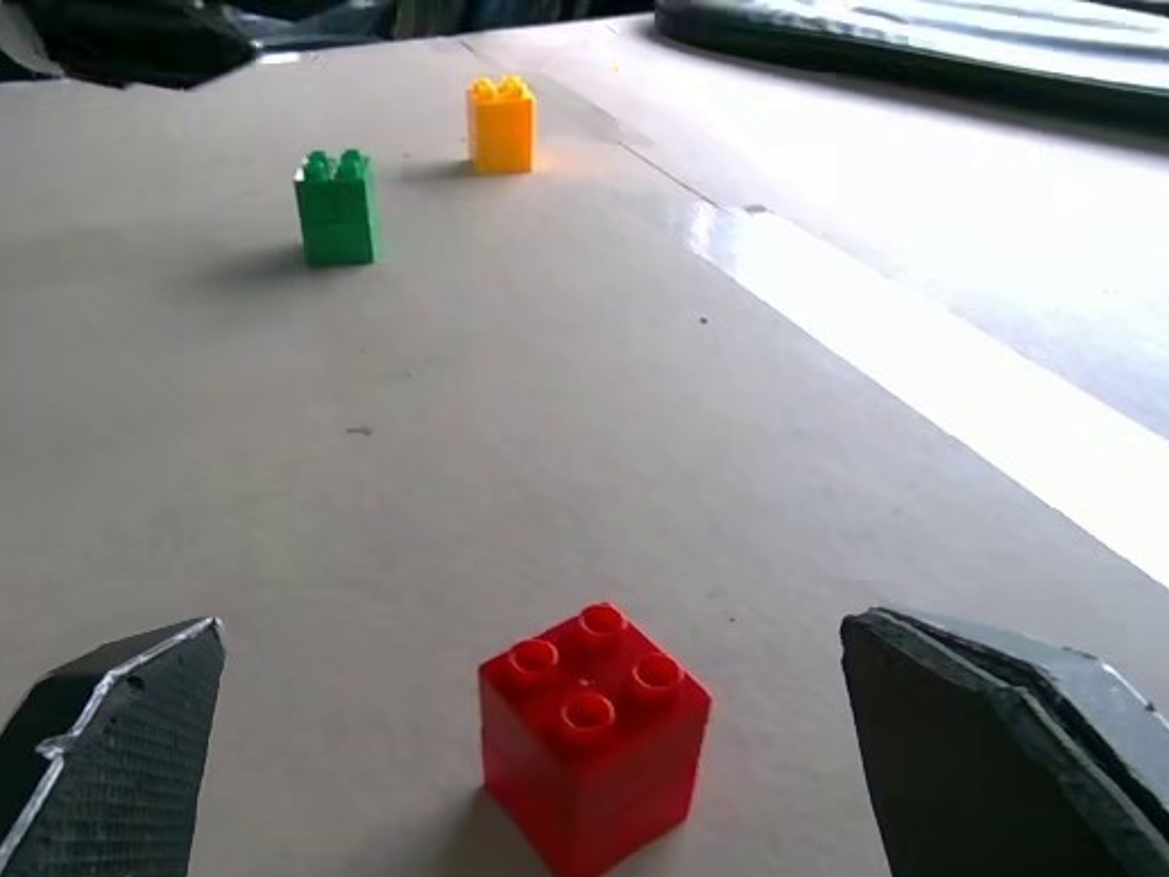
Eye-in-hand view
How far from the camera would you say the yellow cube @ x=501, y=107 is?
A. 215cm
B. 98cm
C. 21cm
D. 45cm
D
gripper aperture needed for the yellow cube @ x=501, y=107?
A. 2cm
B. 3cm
B
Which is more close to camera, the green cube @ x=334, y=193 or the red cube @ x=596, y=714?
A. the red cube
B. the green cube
A
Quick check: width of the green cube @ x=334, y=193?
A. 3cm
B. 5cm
A
